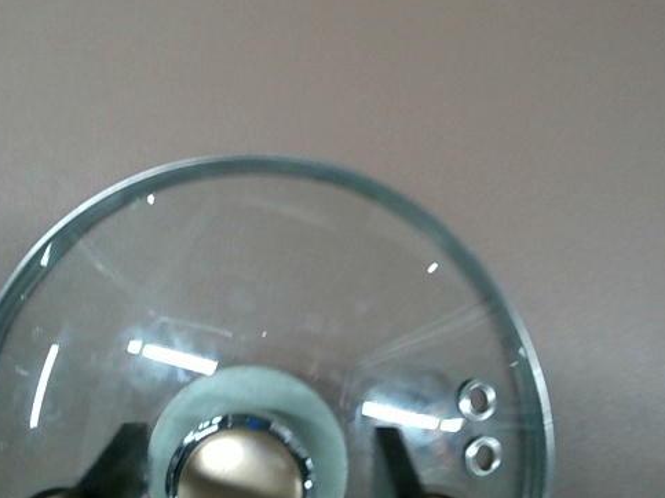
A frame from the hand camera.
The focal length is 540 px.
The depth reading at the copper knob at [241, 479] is 0.151 m.
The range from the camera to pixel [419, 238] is 0.230 m.
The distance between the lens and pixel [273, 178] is 0.228 m.
